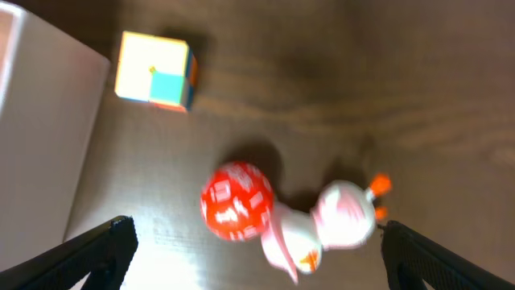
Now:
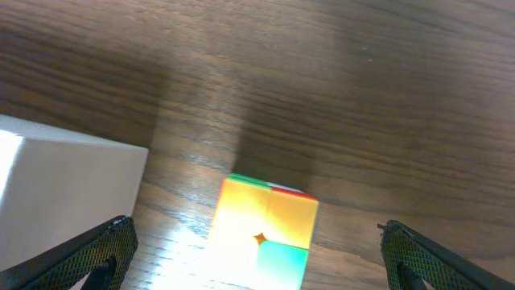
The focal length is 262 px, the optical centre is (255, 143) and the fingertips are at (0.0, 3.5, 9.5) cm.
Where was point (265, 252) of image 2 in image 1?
[156, 78]
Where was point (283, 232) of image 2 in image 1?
[167, 65]
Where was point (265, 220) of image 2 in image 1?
[154, 58]
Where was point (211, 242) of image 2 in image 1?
[121, 73]
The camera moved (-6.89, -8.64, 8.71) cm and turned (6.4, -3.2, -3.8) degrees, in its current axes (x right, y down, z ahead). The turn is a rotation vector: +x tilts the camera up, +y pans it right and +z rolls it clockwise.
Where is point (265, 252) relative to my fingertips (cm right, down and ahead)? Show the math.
Same point in image 1: (156, 78)
Lens distortion: small
Corrected for the turn = (156, 78) rotated by (-6.4, 3.2, 3.8) degrees = (178, 104)
Shift in y = 104 - 252 = -148 px
Pixels from centre = 104 - 143 = -39 px
Depth = (focal length · move down - pixels from centre · move ahead) / shift = (262 · (-8.64) - (-39) · 8.71) / (-148) = (-2263.68 - (-339.69)) / (-148) = -1923.99 / (-148) = 13.0 cm
Right of the camera = (x - centre x) · depth / focal length = (265 - 255) · 13.0 / 262 = 0.5 cm
Down from the camera = (y - centre y) · depth / focal length = (252 - 143) · 13.0 / 262 = 5.4 cm
From the fingertips = (right, down, depth) - fingertips = (0.5, 5.4, 13.0) - (0.0, 3.5, 9.5) = (0.5, 1.9, 3.5) cm
Between the fingers? no
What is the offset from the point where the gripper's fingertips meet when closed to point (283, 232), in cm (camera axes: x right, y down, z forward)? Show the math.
Same point in image 1: (167, 65)
Lens distortion: small
Corrected for the turn = (167, 65) rotated by (-6.4, 3.2, 3.8) degrees = (189, 92)
Shift in y = 92 - 232 = -140 px
Pixels from centre = 92 - 143 = -51 px
Depth = (focal length · move down - pixels from centre · move ahead) / shift = (262 · (-8.64) - (-51) · 8.71) / (-140) = (-2263.68 - (-444.21)) / (-140) = -1819.47 / (-140) = 13.0 cm
Right of the camera = (x - centre x) · depth / focal length = (283 - 255) · 13.0 / 262 = 1.4 cm
Down from the camera = (y - centre y) · depth / focal length = (232 - 143) · 13.0 / 262 = 4.4 cm
From the fingertips = (right, down, depth) - fingertips = (1.4, 4.4, 13.0) - (0.0, 3.5, 9.5) = (1.4, 0.9, 3.5) cm
Between the fingers? no
